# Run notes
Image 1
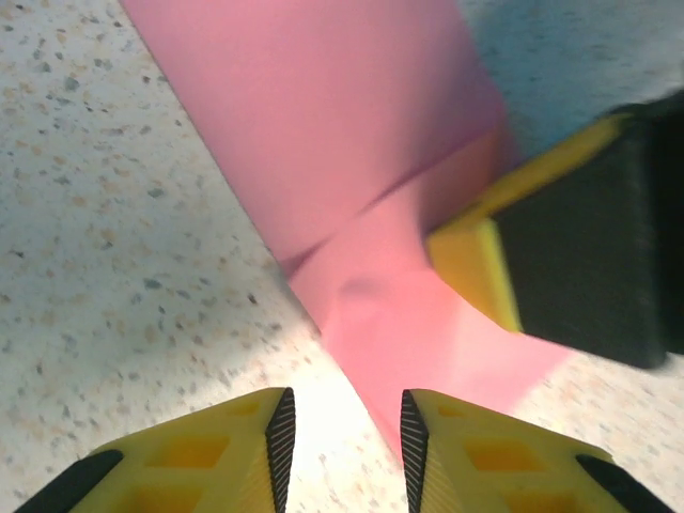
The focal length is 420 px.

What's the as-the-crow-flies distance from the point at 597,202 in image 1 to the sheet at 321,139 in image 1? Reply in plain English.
Straight line: 8.0 centimeters.
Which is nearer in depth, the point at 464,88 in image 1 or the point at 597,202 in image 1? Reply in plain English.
The point at 597,202 in image 1 is closer.
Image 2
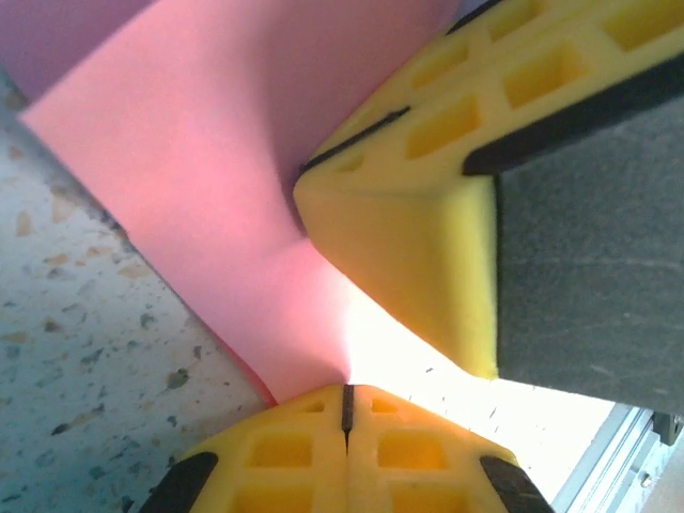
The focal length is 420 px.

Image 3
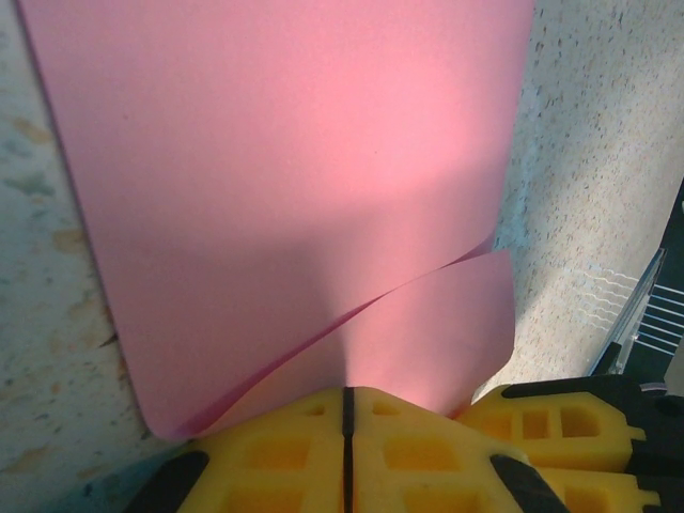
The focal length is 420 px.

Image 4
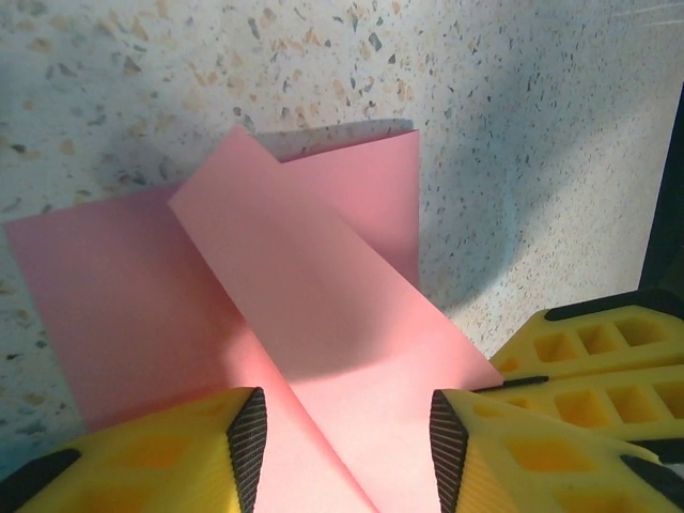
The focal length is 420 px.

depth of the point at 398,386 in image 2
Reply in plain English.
Close to 10.6 centimeters.
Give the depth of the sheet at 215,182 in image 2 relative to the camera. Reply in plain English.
6.6 centimeters from the camera.
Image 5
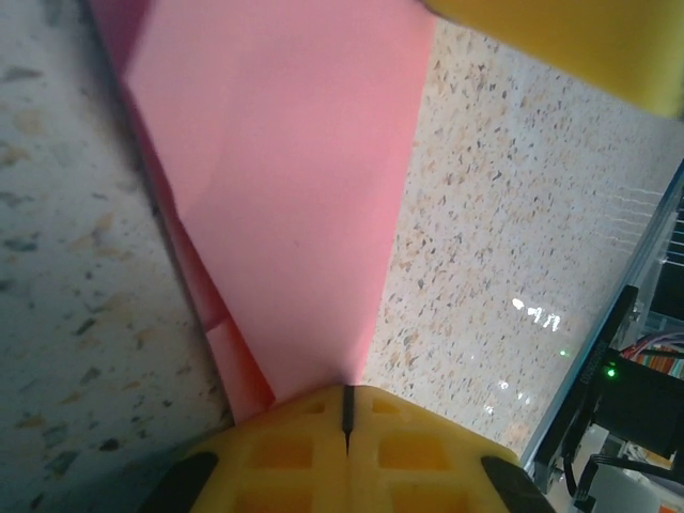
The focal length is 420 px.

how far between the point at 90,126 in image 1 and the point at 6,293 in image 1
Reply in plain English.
~5.0 centimeters
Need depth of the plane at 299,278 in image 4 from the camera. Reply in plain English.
9.4 centimeters from the camera.
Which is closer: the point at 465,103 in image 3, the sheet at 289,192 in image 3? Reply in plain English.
It looks like the sheet at 289,192 in image 3 is nearer.
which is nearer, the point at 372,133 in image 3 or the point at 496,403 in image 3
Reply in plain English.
It looks like the point at 372,133 in image 3 is nearer.
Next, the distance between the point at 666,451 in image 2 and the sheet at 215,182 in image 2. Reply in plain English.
They're about 40.5 centimeters apart.
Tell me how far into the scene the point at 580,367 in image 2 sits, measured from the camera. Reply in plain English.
It's 5.5 centimeters away.
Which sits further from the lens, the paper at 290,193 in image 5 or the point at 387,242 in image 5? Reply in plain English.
I think the point at 387,242 in image 5.
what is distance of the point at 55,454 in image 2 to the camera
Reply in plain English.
The depth is 6.1 centimeters.
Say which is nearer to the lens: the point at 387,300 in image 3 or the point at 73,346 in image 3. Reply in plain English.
The point at 73,346 in image 3 is nearer.
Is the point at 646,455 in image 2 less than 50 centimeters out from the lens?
yes
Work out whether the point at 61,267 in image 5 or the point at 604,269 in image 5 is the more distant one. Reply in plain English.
The point at 604,269 in image 5.
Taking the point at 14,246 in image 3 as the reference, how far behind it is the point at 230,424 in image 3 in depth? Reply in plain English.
Close to 2.9 centimeters.
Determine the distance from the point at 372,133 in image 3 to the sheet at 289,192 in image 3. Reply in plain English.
2.1 centimeters or so.
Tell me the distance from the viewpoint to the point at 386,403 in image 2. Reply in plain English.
I'd say 8.0 centimeters.
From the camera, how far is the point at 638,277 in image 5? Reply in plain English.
Roughly 43.1 centimeters.
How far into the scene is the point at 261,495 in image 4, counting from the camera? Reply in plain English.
Looks like 11.0 centimeters.
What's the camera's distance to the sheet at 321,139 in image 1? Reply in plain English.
The depth is 13.3 centimeters.
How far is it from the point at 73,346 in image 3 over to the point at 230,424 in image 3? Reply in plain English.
3.1 centimeters
